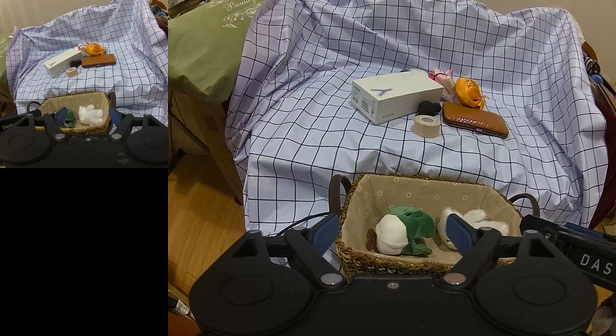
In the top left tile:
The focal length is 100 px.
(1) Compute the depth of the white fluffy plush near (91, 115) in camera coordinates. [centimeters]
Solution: 26.7 cm.
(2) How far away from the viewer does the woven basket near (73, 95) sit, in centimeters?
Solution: Estimated at 35.5 cm.
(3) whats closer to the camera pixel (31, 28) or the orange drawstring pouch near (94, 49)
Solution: Going with the orange drawstring pouch near (94, 49).
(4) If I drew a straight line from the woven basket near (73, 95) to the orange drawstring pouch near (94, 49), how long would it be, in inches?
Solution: I get 9.5 in.
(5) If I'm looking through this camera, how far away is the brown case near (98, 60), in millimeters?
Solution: Roughly 417 mm.
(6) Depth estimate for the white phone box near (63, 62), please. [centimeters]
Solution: That's 42.7 cm.
